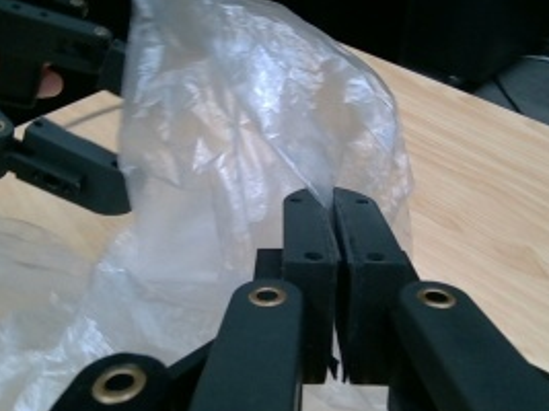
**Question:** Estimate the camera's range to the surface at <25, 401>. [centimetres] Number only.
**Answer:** 28.4

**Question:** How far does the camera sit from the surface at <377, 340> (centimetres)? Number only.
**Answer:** 7.9

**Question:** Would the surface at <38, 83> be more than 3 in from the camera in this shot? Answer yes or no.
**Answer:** yes

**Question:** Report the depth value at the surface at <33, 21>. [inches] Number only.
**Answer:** 7.1

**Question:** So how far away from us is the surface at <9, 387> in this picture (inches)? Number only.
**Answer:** 11.4

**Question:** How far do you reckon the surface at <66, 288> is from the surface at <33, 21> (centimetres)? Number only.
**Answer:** 21.6

